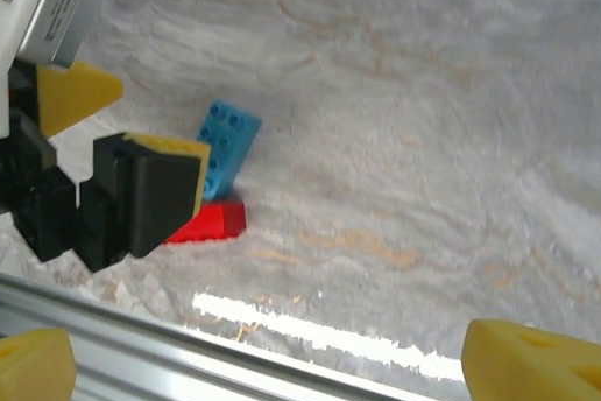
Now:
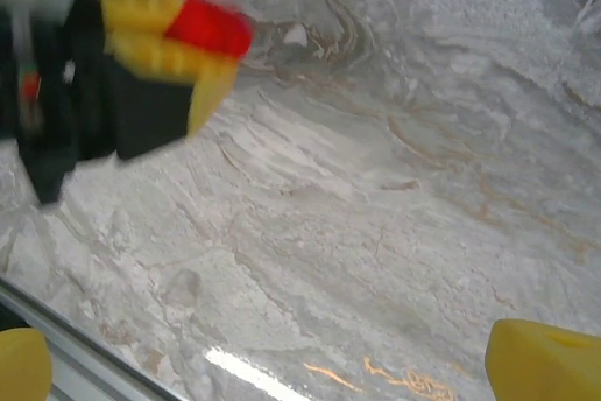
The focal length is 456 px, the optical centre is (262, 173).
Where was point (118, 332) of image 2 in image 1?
[71, 275]
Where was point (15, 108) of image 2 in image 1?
moved
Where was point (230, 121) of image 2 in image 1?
[132, 45]
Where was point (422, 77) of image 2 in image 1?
out of view
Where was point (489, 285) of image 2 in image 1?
[394, 132]
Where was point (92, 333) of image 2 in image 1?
[48, 284]
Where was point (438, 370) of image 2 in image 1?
[364, 222]
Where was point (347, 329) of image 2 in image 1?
[278, 209]
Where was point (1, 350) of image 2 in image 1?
on the gripper
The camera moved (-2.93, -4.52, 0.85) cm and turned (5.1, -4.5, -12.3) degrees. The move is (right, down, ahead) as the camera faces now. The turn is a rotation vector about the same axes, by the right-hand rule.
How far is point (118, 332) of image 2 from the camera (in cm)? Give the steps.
In image 1: (71, 275)
Lens distortion: small
Corrected for the turn = (71, 275) rotated by (-5.1, 4.5, 12.3) degrees = (87, 275)
Disparity in y = 275 - 332 = -57 px
Pixels from centre = 275 - 173 = 102 px
Depth = (focal length × move down - pixels from centre × move ahead) / disparity = (456 × (-4.52) - 102 × 0.85) / (-57) = (-2061.12 - 86.7) / (-57) = -2147.82 / (-57) = 37.7 cm
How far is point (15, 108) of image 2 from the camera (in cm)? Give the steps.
In image 1: it moved, so can't triangulate
Estimated depth ≈ 15.9 cm
